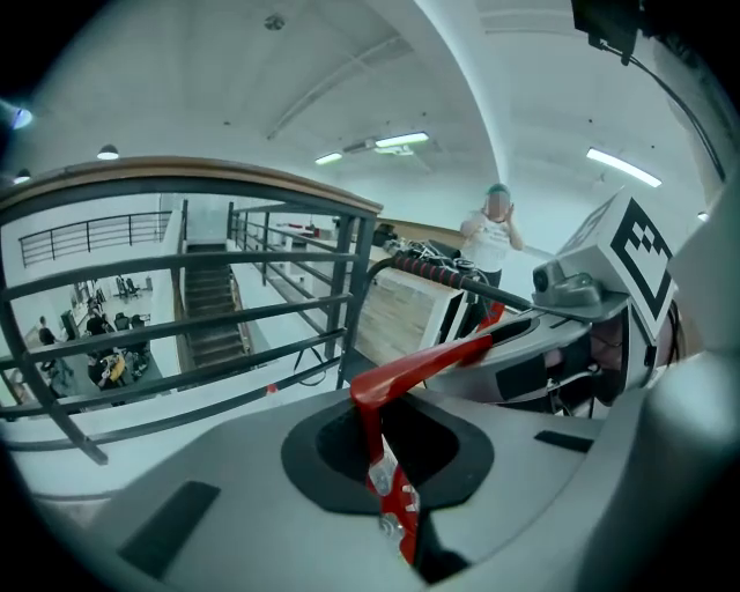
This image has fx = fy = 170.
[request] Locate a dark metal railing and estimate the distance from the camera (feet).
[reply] (354, 287), 2.6ft
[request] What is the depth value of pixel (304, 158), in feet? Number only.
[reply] 16.0
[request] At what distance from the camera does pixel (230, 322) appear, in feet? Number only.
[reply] 1.4
